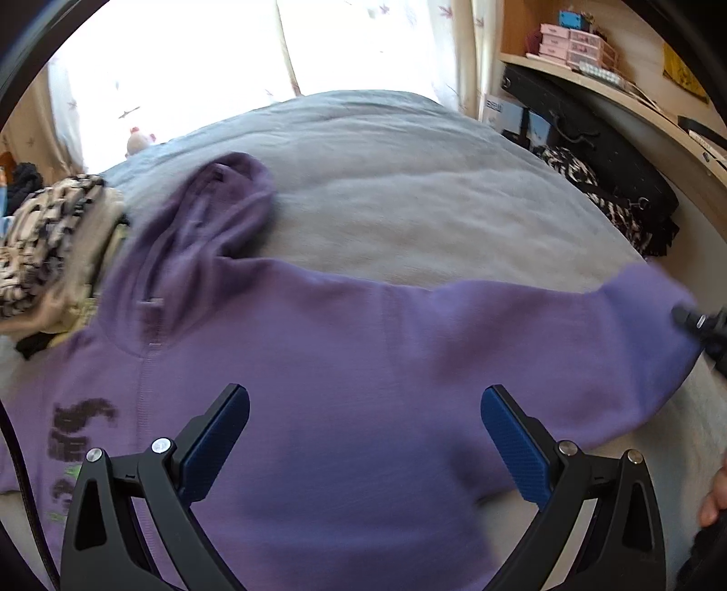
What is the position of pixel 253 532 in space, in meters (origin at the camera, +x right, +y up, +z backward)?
(-0.070, -0.145, -0.128)

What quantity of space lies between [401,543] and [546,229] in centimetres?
39.1

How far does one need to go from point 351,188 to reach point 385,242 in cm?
12.6

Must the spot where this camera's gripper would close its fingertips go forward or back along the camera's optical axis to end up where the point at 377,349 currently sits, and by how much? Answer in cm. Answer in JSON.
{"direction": "forward", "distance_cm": 7.8}

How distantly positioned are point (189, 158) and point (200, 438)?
68.9 cm

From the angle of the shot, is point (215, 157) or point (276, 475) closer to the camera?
point (276, 475)

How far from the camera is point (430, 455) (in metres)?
0.16

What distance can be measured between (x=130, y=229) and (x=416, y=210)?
0.49 meters

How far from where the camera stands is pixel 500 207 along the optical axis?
346mm

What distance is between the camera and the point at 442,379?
19.4 cm

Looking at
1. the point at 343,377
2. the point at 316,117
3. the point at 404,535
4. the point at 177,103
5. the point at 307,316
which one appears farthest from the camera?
the point at 177,103

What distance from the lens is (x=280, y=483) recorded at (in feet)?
0.49

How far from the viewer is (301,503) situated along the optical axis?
14.3 centimetres

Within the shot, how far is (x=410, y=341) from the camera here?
0.21 metres

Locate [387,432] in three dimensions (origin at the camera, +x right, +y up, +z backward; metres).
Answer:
(0.017, -0.081, -0.171)

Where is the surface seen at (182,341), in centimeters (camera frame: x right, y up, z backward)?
(-17.1, -3.1, -22.6)

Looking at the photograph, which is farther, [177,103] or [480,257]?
[177,103]

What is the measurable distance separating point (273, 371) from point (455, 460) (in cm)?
14.5

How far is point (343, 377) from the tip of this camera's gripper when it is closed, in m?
0.07

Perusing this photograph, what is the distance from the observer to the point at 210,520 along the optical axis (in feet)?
0.43

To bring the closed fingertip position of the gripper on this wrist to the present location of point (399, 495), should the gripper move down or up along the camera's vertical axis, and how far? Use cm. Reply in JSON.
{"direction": "down", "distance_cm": 8.0}

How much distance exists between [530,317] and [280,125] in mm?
710

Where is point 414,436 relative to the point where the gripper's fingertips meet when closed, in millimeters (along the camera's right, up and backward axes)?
(35, -49, -37)

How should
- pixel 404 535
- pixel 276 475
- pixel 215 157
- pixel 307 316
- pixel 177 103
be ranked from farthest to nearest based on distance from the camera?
pixel 177 103
pixel 215 157
pixel 307 316
pixel 276 475
pixel 404 535

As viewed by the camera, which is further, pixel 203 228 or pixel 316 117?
pixel 316 117

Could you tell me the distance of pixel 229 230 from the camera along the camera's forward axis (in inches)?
9.88

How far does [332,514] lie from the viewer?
138 mm
